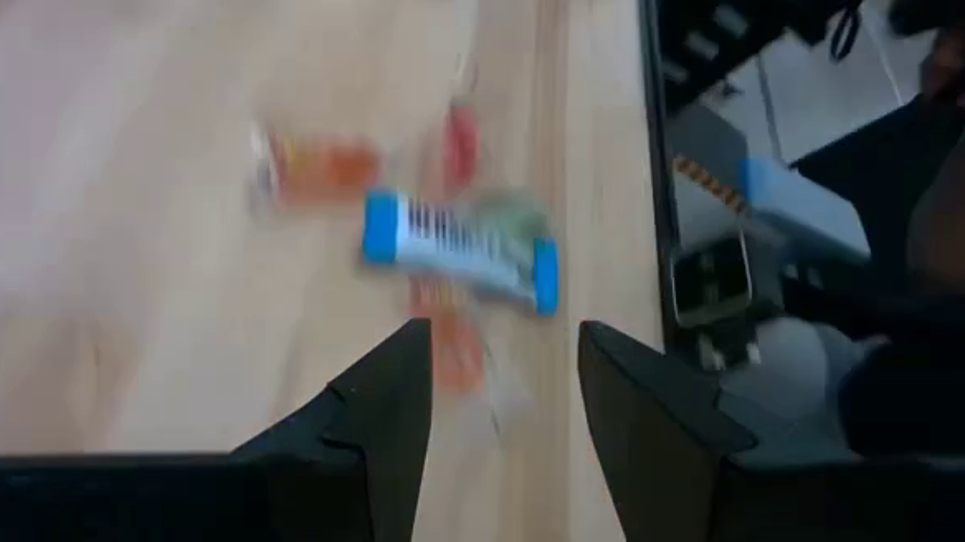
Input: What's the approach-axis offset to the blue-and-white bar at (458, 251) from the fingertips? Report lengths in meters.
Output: around 0.118 m
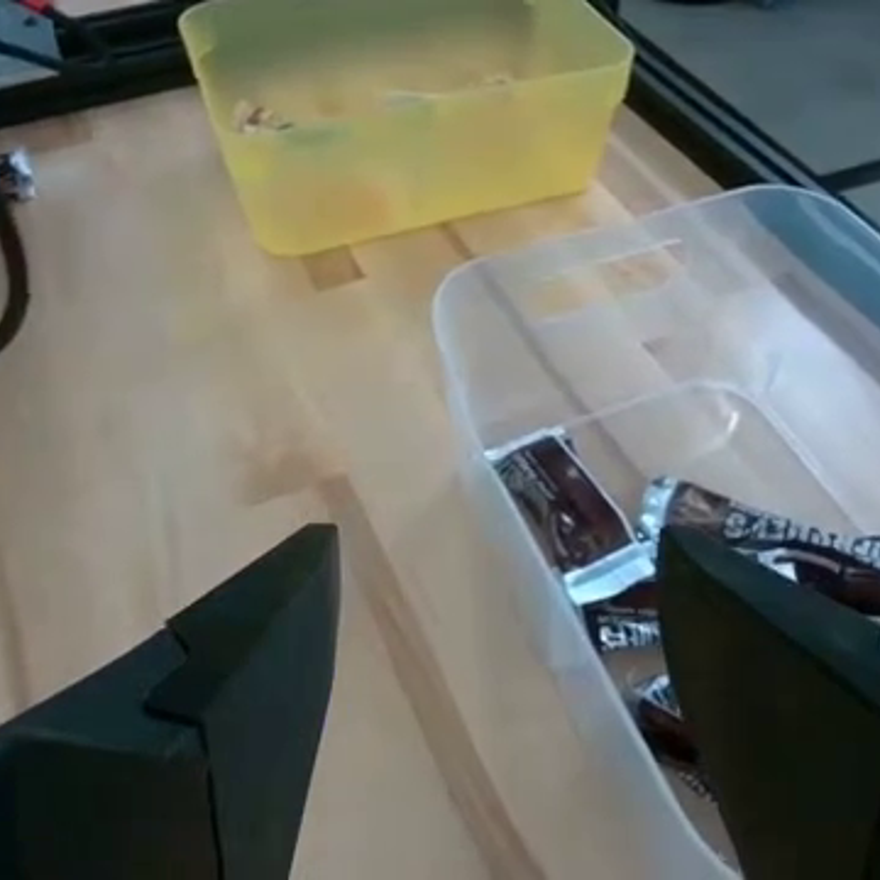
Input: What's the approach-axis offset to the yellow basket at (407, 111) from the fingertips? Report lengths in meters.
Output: around 0.253 m
